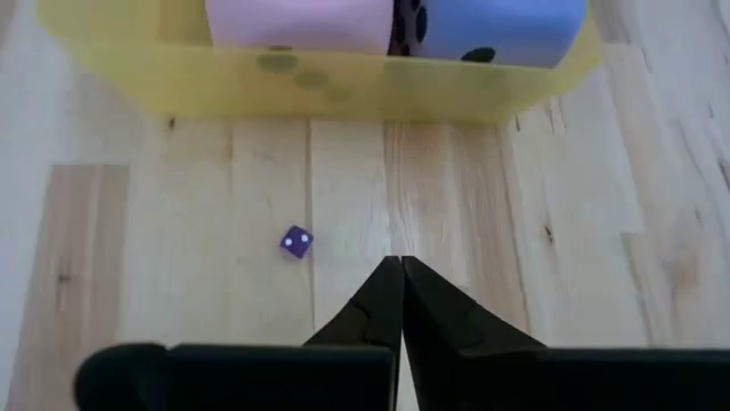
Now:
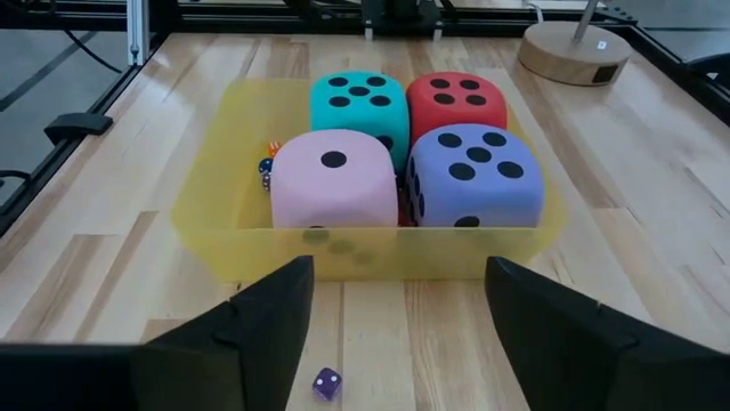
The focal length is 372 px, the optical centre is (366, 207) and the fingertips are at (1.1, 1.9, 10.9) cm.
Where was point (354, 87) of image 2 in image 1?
out of view
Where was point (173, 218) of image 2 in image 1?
[46, 20]
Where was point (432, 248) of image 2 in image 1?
[427, 86]
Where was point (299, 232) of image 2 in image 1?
[253, 55]
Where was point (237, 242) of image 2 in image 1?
[159, 62]
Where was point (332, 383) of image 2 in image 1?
[303, 243]
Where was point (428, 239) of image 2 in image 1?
[424, 74]
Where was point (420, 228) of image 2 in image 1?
[416, 60]
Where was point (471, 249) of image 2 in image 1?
[475, 90]
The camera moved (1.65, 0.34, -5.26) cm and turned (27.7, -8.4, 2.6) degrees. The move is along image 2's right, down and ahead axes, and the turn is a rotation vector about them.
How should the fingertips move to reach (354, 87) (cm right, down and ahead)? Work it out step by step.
In image 1: out of view, so can't triangulate
Depth ≈ 31.1 cm
Right of the camera = (x − centre x) × depth ÷ focal length = (354 − 366) × 31.1 ÷ 372 = -1.0 cm
Down from the camera = (y − centre y) × depth ÷ focal length = (87 − 207) × 31.1 ÷ 372 = -10.0 cm
Offset = (right, down, depth) − fingertips = (-1.0, -10.0, 31.1) − (1.1, 1.9, 10.9) = (-2.1, -11.9, 20.2) cm
Between the fingers? no
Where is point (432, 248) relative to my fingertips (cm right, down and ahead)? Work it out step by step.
In image 1: (427, 86)
Lens distortion: small
With the camera's turn undone = (427, 86) rotated by (-27.7, 8.4, -2.6) degrees = (481, 266)
Disparity in x = 481 − 432 = 49 px
Pixels from centre = 481 − 366 = 115 px
Depth = (focal length × move right − pixels from centre × move ahead) ÷ disparity = (372 × 1.65 − 115 × (-5.26)) ÷ 49 = (613.8 − (-604.9)) ÷ 49 = 1218.7 ÷ 49 = 24.9 cm
Right of the camera = (x − centre x) × depth ÷ focal length = (432 − 366) × 24.9 ÷ 372 = 4.4 cm
Down from the camera = (y − centre y) × depth ÷ focal length = (248 − 207) × 24.9 ÷ 372 = 2.7 cm
Offset = (right, down, depth) − fingertips = (4.4, 2.7, 24.9) − (1.1, 1.9, 10.9) = (3.3, 0.8, 14.0) cm
Between the fingers? no
